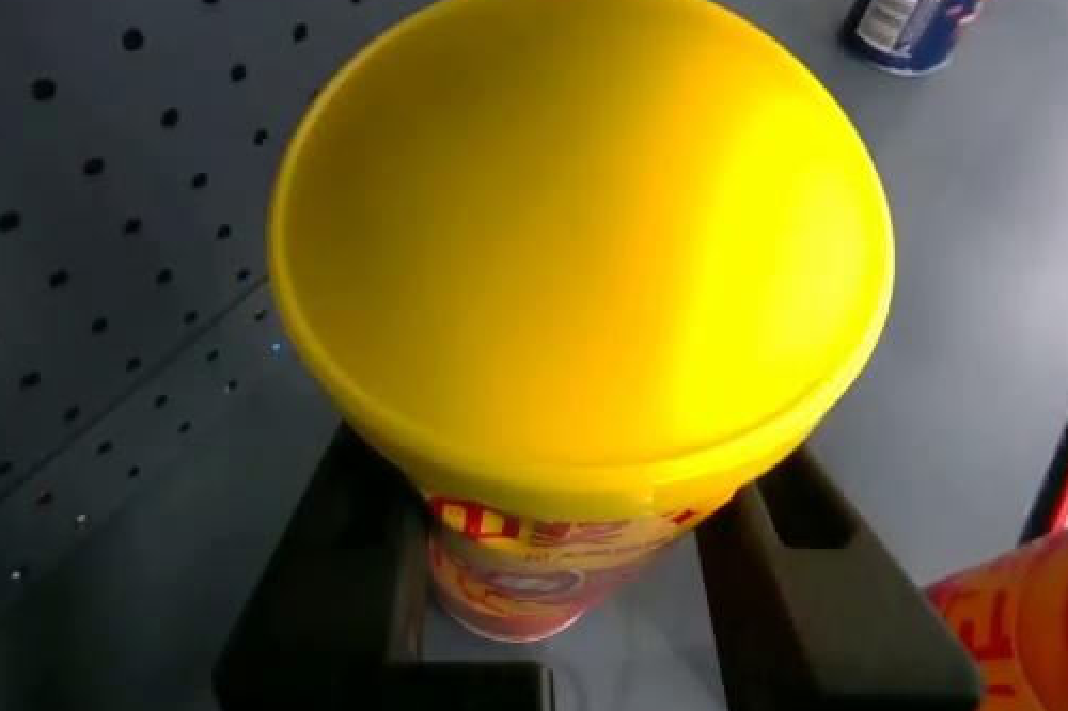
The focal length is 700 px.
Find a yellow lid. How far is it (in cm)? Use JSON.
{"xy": [579, 223], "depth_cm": 6.6}
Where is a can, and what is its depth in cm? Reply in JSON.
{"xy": [917, 7], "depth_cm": 37.9}
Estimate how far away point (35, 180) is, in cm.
18.5
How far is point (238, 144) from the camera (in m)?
0.230
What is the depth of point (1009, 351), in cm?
31.1
